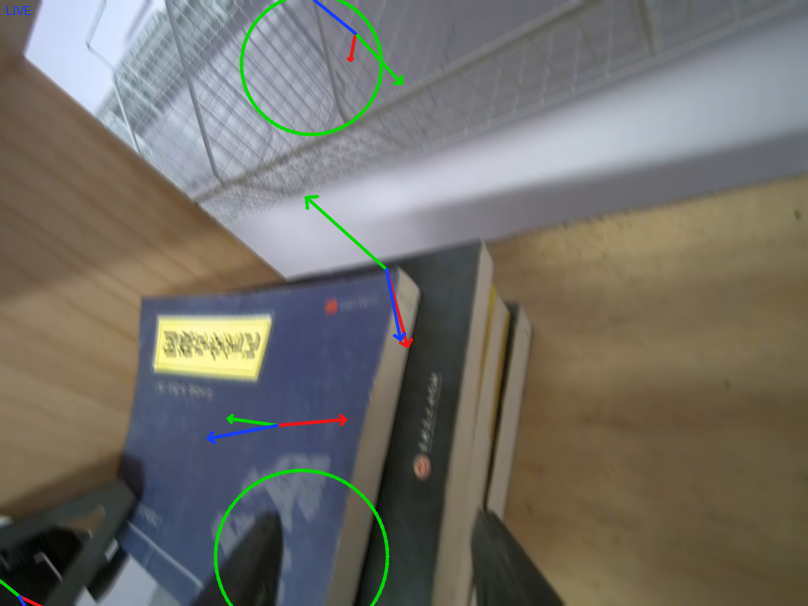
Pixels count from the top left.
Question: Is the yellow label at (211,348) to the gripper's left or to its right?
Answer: Left

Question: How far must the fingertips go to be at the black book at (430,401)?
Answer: Approximately 4.5 cm

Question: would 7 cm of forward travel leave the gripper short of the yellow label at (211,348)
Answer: Yes

